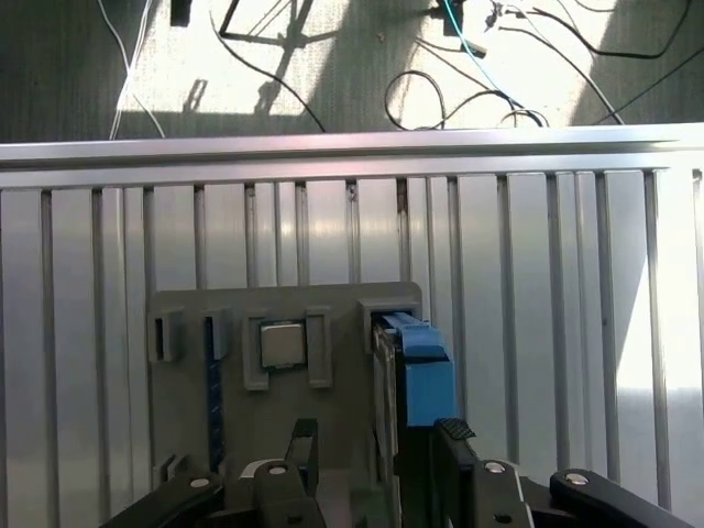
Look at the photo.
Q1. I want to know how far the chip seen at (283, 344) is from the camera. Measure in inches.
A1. 12.7

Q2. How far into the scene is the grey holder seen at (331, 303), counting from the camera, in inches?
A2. 13.1

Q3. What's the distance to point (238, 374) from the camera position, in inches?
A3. 13.0

